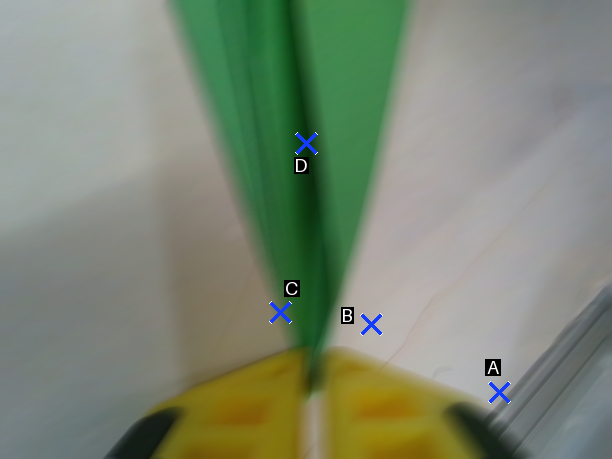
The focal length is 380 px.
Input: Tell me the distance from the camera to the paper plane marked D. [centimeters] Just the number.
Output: 7.3
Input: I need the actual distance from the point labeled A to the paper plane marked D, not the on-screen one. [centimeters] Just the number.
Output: 15.4
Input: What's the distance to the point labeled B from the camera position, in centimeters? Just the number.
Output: 10.4
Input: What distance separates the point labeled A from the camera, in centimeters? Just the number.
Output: 16.5
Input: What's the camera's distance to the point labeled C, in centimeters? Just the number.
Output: 8.6
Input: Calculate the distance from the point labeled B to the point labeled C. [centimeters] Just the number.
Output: 3.1
